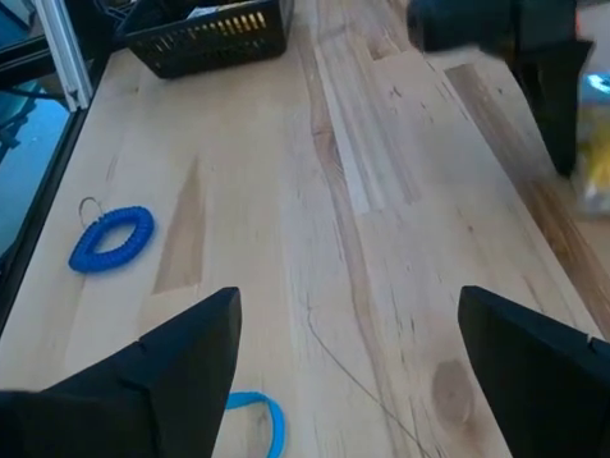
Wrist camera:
distance from camera to the basket at column 184, row 45 (m)? Format: JSON

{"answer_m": 0.361}

What left-right and up-down translation of the end effector aligns it with the basket at column 184, row 45, leaving depth alone (m)? Format: JSON Positive means right and up.

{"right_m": -0.129, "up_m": 0.079}

Robot, is the blue coil at column 90, row 261 under 0.4 m from your finger tips? Format: JSON

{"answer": true}

